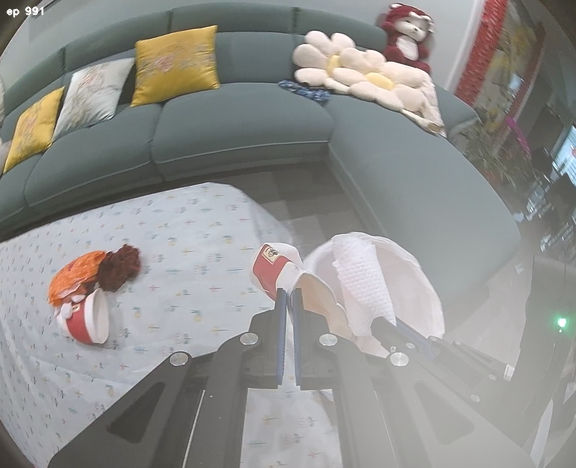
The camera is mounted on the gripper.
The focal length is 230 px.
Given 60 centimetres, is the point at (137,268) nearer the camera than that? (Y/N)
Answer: Y.
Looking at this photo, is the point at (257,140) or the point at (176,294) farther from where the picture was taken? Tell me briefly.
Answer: I think the point at (257,140).
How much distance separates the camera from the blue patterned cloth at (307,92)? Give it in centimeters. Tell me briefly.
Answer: Depth: 88.0 centimetres.
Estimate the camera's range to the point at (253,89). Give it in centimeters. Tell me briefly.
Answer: I'd say 87.2 centimetres.
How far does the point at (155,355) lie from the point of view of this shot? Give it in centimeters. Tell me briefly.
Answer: Depth: 23.8 centimetres.
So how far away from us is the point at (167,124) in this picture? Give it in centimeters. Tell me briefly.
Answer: 68.6 centimetres, roughly.
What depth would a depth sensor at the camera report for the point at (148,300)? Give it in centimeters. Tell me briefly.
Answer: Its depth is about 28.3 centimetres.
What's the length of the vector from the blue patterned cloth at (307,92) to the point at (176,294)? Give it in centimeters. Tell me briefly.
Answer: About 96.1 centimetres.
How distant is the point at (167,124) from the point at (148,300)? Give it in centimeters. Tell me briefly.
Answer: It's about 68.5 centimetres.
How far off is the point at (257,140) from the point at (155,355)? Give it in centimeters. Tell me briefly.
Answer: Just about 72.6 centimetres.
